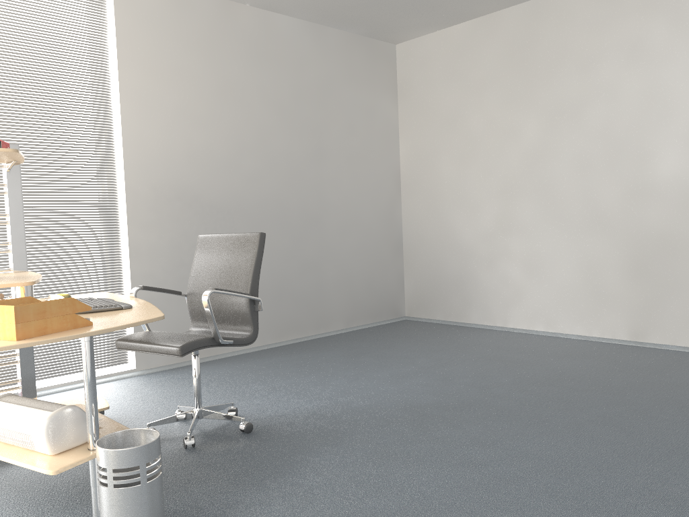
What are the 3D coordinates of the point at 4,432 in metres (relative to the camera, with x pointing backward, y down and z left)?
(-2.26, 0.66, 1.29)

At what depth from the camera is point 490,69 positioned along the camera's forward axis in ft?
18.5

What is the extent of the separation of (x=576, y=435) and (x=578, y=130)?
304 centimetres

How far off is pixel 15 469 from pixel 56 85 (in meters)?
2.63

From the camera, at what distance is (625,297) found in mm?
4879

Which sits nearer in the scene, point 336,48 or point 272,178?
point 272,178

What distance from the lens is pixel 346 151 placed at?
19.6ft

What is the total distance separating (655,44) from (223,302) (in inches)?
150

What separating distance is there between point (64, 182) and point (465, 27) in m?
3.93

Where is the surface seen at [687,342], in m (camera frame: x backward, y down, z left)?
(-4.56, 0.64, -2.63)

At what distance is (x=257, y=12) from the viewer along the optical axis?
5.21 meters

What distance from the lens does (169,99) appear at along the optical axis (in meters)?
4.66

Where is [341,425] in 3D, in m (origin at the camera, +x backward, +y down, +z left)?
(-3.19, 0.89, 0.02)

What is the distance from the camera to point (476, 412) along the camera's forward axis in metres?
3.30

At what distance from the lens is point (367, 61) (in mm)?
6158

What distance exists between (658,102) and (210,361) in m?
4.07

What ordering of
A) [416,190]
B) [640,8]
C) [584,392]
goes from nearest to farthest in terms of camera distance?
1. [584,392]
2. [640,8]
3. [416,190]

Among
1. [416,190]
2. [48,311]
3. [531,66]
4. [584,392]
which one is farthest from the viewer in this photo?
[416,190]

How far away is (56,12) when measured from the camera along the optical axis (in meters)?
4.15

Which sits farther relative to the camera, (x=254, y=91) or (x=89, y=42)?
(x=254, y=91)

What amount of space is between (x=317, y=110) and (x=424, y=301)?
90.1 inches

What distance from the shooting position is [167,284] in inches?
184

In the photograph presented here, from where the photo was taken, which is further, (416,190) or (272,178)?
(416,190)
